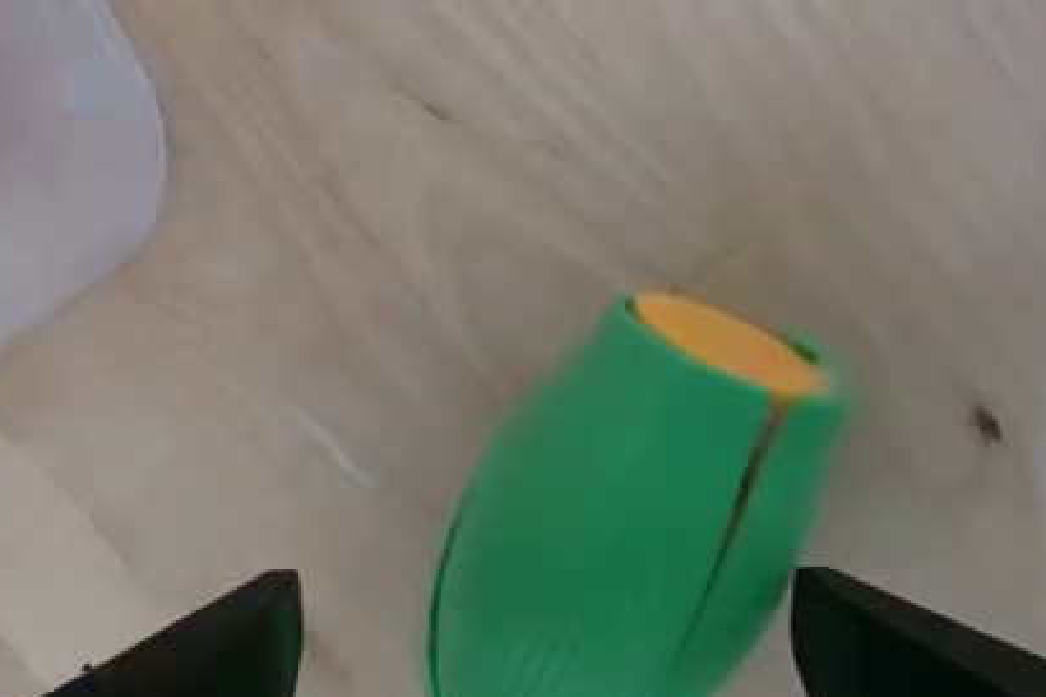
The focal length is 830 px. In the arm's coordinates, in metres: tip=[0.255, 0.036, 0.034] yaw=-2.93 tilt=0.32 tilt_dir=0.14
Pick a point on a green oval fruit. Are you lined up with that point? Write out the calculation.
Green oval fruit: pixel (628, 550)
Spot straight below the gripper: (550, 591)
Gap right in the image ≈ 0.010 m
Gap up in the image ≈ 0.008 m
Image right, in the arm's axes = (cos(yaw), sin(yaw)) = (cos(-2.93), sin(-2.93)) = (-0.978, -0.210)
Image up, in the arm's axes = (-sin(yaw), cos(yaw)) = (0.210, -0.978)
Move = gap right * image right + gap up * image up = 0.010 * (-0.978, -0.210) + 0.008 * (0.210, -0.978) = (-0.008, -0.010) m
Target = tip + move = (0.255, 0.036) + (-0.008, -0.010) = (0.247, 0.026) m
Length of the move = sqrt((-0.008)^2 + (-0.010)^2) = 0.013 m
Lined up (within 0.02 m)? 0.013 < 0.02, so yes
